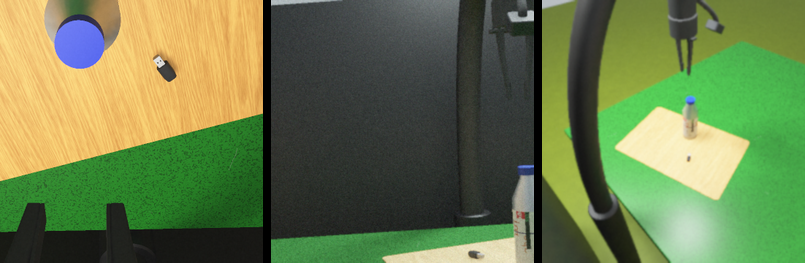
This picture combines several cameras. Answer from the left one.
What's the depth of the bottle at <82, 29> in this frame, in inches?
Depth: 8.2 in.
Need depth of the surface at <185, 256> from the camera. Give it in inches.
28.0 in, roughly.
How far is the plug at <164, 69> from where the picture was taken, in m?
0.400 m.
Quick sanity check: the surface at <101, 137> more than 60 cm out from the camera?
No
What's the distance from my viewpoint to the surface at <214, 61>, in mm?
Approximately 414 mm.
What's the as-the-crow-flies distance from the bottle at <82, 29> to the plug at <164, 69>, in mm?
I get 201 mm.
